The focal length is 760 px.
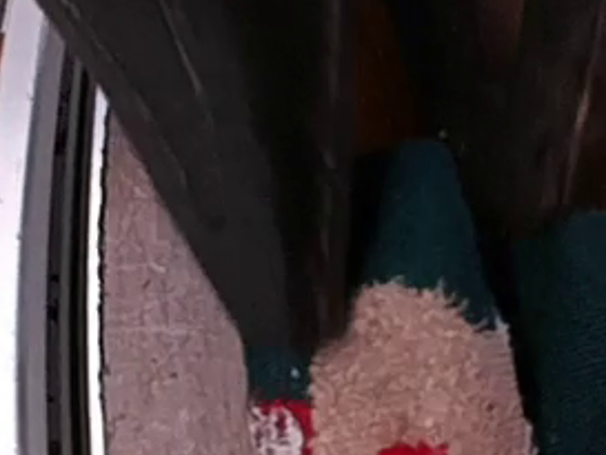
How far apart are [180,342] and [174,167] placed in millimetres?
46

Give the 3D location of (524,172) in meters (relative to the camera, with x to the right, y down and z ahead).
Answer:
(0.027, -0.007, 0.090)

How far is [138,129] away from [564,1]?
0.175 ft

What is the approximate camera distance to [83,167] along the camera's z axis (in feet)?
0.454

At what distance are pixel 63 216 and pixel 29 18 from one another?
45 mm

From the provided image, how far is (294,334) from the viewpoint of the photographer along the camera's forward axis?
7.9 cm

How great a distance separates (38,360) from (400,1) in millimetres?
85

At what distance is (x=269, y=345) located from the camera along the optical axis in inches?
3.33

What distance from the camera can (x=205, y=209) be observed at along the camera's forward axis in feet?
0.265

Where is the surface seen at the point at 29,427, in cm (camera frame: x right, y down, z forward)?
(-4.7, 3.3, 11.9)

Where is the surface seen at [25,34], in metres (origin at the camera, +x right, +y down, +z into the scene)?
(-0.059, -0.039, 0.147)

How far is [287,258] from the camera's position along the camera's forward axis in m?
0.073

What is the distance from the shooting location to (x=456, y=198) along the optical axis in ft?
0.279

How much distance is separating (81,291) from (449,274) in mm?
74

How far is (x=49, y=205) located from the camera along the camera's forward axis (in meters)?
0.137

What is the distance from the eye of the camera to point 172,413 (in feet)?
0.381

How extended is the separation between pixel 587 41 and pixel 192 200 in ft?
0.166

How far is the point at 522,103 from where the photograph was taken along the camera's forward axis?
90mm
